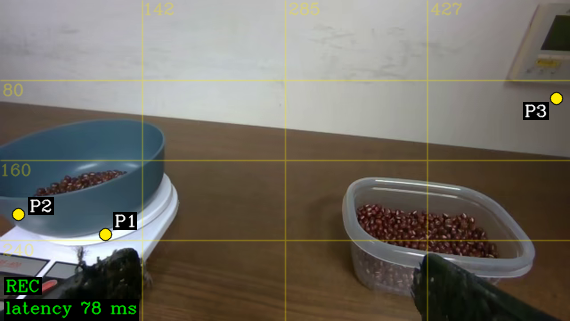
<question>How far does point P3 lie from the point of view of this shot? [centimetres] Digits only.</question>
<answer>52.7</answer>
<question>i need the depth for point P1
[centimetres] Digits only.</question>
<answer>28.4</answer>
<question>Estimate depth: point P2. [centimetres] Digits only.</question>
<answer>24.1</answer>
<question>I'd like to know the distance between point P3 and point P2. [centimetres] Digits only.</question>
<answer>79.5</answer>
